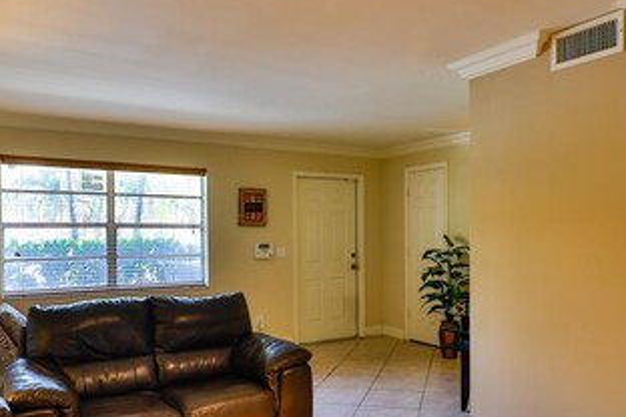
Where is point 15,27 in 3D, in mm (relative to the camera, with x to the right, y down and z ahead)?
(-1491, -908, 2956)

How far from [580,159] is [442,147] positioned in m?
3.31

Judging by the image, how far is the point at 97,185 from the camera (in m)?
5.44

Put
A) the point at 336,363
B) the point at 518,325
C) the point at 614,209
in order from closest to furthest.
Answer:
the point at 614,209 < the point at 518,325 < the point at 336,363

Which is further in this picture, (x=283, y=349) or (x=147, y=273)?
(x=147, y=273)

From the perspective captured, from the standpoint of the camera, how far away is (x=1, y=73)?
12.4 ft

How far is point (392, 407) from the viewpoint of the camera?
405 centimetres

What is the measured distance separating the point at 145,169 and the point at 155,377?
2693 mm

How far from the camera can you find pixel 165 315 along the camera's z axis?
11.8ft

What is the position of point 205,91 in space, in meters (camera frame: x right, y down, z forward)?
(-0.76, -0.84, 4.13)

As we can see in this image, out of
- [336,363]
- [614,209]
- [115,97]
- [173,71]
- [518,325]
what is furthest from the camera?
[336,363]

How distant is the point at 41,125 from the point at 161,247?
1.56 m

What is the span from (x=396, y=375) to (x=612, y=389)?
2.58 meters

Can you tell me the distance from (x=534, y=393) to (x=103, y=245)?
4.15 m

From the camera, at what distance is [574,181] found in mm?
2782

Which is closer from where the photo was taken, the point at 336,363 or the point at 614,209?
the point at 614,209

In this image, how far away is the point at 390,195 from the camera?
22.4 feet

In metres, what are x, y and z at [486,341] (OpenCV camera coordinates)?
(1.08, 0.83, 3.29)

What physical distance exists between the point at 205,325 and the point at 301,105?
6.37ft

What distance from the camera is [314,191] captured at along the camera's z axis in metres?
6.56

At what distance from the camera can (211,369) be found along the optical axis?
140 inches

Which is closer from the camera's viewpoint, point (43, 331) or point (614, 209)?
point (614, 209)

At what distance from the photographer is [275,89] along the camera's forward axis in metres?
4.05
